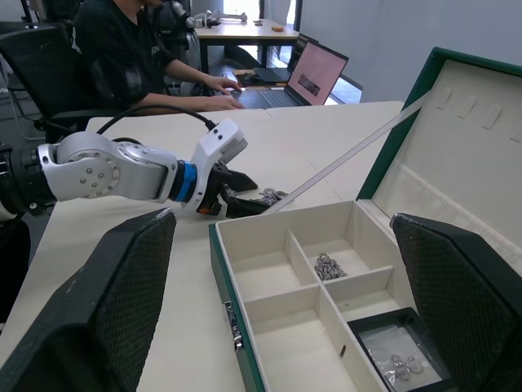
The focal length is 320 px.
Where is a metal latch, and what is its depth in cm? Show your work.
Position in the image: (229, 314)
Endpoints: (226, 302), (240, 350)
Apparent size = √((240 - 226)² + (350 - 302)²) = 50 px
Real size ≈ 3.5 cm
Depth = focal length × real size / apparent size = 320 × 3.5 / 50 = 22.4 cm
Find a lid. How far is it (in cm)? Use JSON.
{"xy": [449, 165], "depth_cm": 28.0}
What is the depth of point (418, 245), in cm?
8.8
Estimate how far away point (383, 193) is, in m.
0.344
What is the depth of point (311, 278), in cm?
29.4
